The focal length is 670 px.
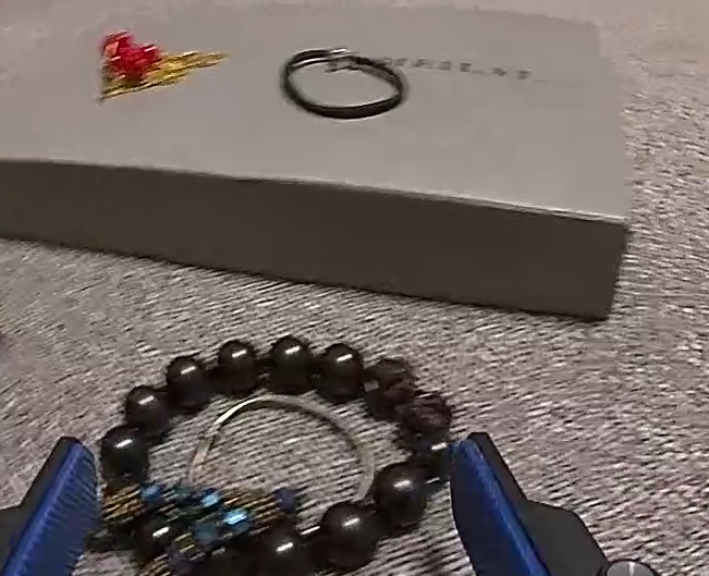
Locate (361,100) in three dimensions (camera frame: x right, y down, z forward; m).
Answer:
(0.003, -0.068, 0.238)

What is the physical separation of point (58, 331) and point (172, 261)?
0.048 metres

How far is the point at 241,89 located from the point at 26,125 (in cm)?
9.2

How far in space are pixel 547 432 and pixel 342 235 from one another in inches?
3.37

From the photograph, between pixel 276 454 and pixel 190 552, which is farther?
pixel 276 454

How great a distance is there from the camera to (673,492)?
0.474 feet

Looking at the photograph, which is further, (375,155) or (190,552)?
(375,155)

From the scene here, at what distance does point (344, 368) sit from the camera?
0.179m

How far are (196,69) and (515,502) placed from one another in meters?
0.240

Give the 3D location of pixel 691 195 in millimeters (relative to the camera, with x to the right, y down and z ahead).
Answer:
(136, -36, 244)

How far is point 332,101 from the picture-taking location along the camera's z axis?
239mm

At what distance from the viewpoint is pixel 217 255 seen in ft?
0.730

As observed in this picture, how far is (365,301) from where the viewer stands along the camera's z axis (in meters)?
0.212

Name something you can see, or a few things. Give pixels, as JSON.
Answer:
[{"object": "blue beaded bracelet", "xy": [188, 518]}, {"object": "dark bead bracelet", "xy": [276, 442]}]

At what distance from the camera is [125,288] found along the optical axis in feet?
0.720

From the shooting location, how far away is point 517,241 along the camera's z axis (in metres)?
0.190

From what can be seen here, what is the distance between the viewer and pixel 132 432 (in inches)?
6.30

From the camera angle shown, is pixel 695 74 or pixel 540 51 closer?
pixel 540 51
